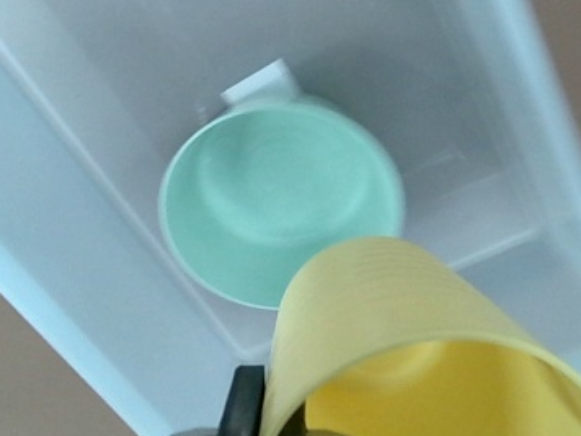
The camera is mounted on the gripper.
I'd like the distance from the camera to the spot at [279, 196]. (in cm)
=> 36 centimetres
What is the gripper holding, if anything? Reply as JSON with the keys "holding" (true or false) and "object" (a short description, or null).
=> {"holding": true, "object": "yellow cup"}
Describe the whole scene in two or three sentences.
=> A dark gripper holds a yellow cup by its side in the foreground. Beyond it, a mint green cup sits inside a pale, translucent bin, with a small white piece sticking out beside its rim. A brown surface shows around the outside of the bin.
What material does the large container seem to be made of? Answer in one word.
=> Plastic
